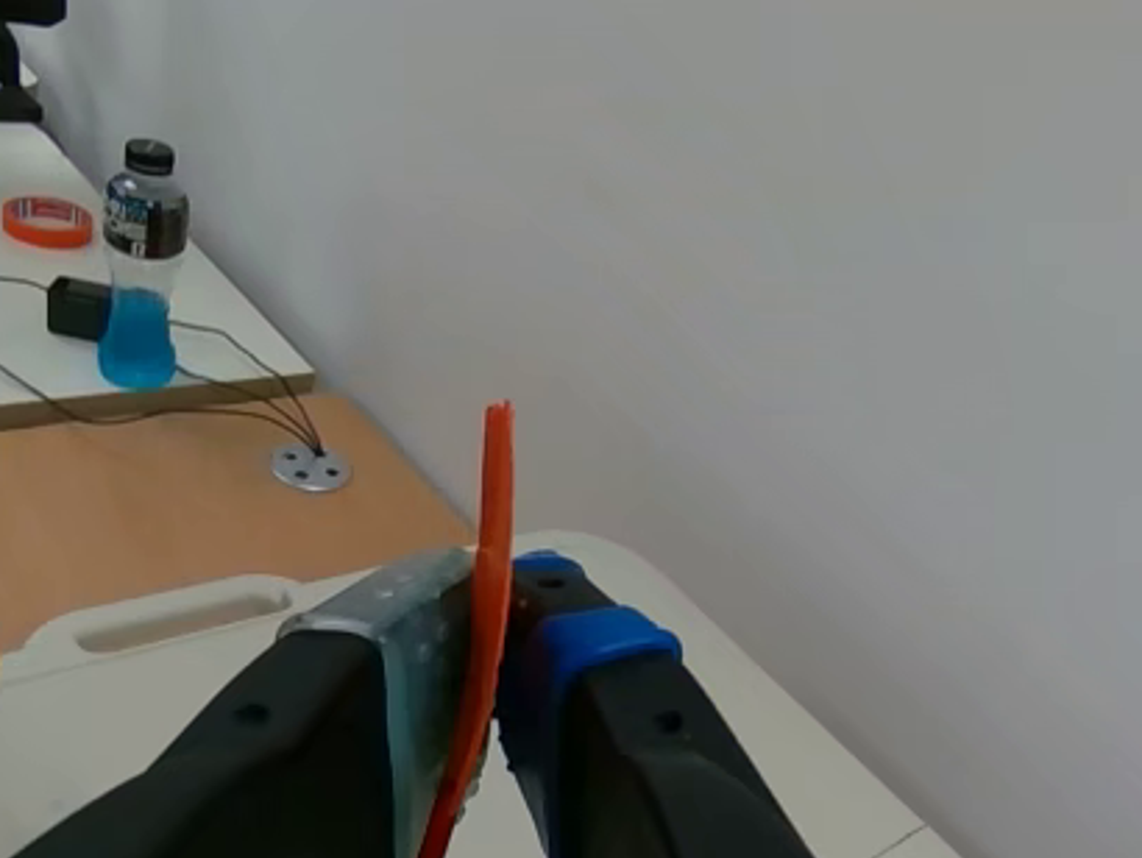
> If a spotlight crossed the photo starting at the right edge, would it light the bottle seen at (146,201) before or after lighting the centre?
After
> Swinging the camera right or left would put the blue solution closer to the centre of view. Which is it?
Left
